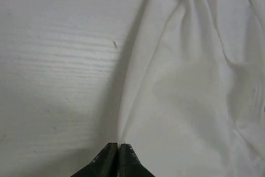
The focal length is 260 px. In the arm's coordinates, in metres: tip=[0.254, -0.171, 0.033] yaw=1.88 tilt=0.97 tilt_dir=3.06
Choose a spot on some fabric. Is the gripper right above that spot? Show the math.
Fabric: at (196, 105)
Where the gripper would land: (101, 145)
Gap right in the picture ≈ 0.075 m
Gap up in the picture ≈ 0.028 m
Picture right, in the arm's axes = (cos(yaw), sin(yaw)) = (cos(1.88), sin(1.88)) = (-0.304, 0.953)
Picture up, in the arm's axes = (-sin(yaw), cos(yaw)) = (-0.953, -0.304)
Move = gap right × picture right + gap up × picture up = 0.075 × (-0.304, 0.953) + 0.028 × (-0.953, -0.304) = (-0.049, 0.063) m
New position = tip + move = (0.254, -0.171) + (-0.049, 0.063) = (0.205, -0.108) m
Length of the move = √((-0.049)² + 0.063²) = 0.080 m
Lined up (within 0.02 m)? 0.080 ≥ 0.02, so no
